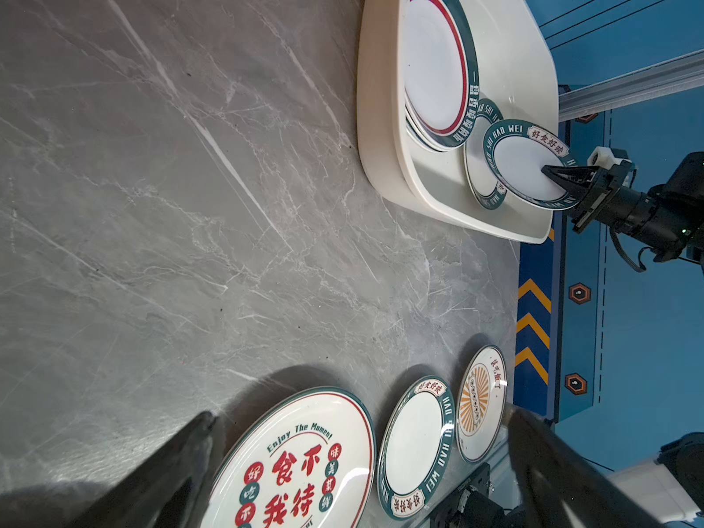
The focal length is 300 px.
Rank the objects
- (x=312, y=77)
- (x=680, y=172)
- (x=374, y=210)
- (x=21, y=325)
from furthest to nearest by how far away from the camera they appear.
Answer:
(x=680, y=172) → (x=374, y=210) → (x=312, y=77) → (x=21, y=325)

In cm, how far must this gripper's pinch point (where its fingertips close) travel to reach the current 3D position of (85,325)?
20.7

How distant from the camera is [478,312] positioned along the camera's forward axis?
56.2 cm

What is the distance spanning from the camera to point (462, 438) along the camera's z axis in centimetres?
52.4

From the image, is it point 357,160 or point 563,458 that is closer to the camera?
point 563,458

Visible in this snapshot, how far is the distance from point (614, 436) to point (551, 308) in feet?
0.89

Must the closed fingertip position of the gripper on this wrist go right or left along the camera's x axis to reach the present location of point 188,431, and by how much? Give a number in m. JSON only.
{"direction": "left", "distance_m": 0.046}

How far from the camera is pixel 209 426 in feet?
0.28

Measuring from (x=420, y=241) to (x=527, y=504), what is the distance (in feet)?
1.20

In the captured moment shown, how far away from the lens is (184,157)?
233 millimetres

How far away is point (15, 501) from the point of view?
186 mm

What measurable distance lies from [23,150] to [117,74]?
0.07 meters

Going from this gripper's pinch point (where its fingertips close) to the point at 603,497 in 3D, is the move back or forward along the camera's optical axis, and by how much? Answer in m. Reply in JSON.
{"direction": "back", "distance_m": 0.034}

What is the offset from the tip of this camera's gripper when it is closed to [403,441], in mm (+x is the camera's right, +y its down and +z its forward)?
(72, 188, 330)

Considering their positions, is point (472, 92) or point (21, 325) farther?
point (472, 92)

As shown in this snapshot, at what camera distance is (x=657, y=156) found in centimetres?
57.1

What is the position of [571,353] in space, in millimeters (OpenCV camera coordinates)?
(517, 196, 676)

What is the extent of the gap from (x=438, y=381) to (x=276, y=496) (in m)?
0.26

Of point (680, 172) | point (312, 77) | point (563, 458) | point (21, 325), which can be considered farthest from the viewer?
point (680, 172)

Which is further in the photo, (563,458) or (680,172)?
(680,172)

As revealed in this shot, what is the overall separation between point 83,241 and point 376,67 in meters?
0.27

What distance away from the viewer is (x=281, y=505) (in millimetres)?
298

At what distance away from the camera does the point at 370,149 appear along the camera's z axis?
1.008 ft

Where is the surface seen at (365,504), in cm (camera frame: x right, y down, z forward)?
(1.7, 26.2, 35.0)

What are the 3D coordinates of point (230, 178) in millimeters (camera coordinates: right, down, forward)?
(-103, -69, 256)

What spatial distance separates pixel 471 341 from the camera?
547mm

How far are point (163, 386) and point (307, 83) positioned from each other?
0.930ft
